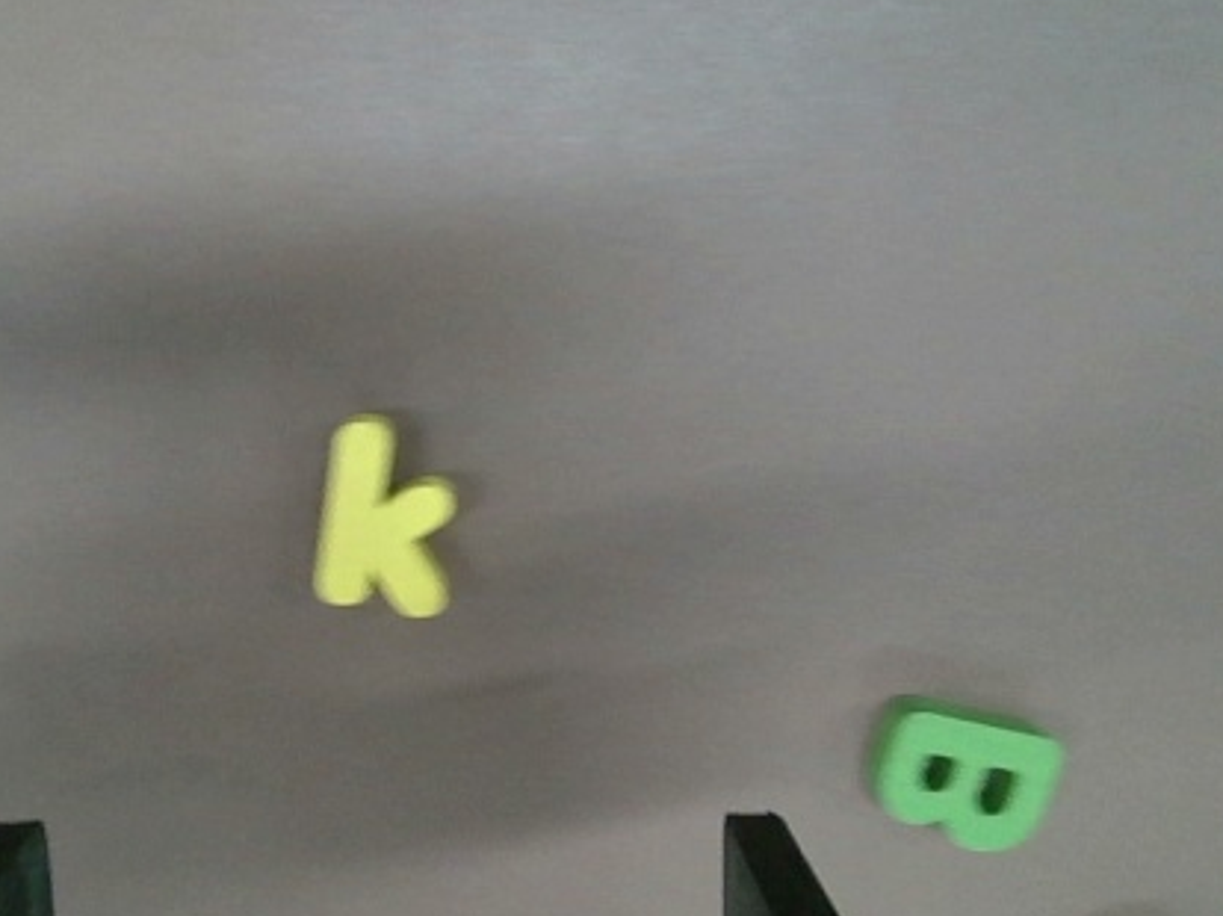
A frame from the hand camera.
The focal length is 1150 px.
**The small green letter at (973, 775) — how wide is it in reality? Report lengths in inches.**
0.9

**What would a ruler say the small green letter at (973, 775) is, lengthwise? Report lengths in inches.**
1.3

